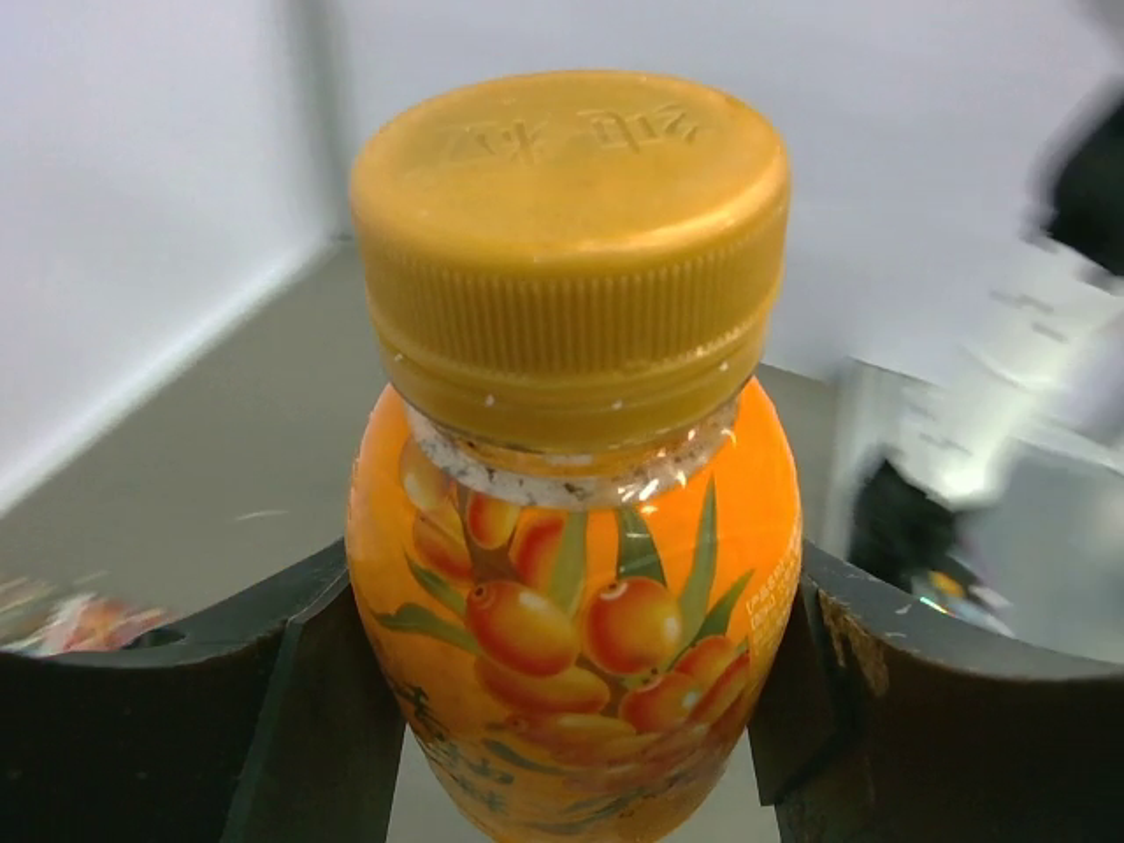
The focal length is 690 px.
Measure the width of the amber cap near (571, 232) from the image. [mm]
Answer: Close to 36 mm.
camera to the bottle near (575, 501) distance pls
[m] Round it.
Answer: 0.07 m from the camera.
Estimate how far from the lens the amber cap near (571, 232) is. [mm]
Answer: Somewhere near 50 mm.
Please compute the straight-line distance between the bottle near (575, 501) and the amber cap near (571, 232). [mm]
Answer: It comes to 30 mm.
